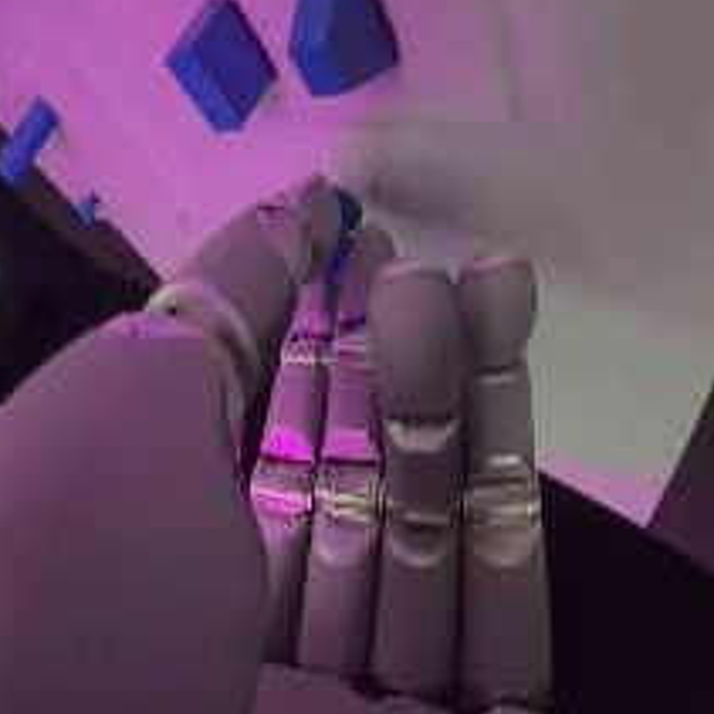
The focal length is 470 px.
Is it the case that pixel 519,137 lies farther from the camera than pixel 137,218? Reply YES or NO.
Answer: NO
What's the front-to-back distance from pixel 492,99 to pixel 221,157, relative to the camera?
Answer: ~7.5 cm
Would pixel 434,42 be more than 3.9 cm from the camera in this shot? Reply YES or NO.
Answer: YES
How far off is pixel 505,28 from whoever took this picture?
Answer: ~7.8 cm
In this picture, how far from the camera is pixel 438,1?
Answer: ~7.6 cm
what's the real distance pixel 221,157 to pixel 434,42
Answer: ~10.3 cm
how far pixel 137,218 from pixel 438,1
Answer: ~24.7 cm
